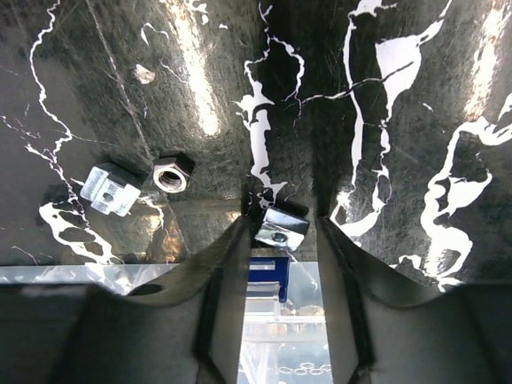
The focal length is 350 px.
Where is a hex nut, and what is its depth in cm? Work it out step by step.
Pixel: (172, 171)
Opposite edges: (153, 173), (190, 173)
Apparent span = 190 - 153 = 37 px
True span ~ 1.4 cm
Depth = focal length * true span / apparent span = 350 * 1.4 / 37 = 13.2 cm
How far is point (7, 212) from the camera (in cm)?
15.6
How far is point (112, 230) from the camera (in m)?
0.16
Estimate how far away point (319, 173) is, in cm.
13.3
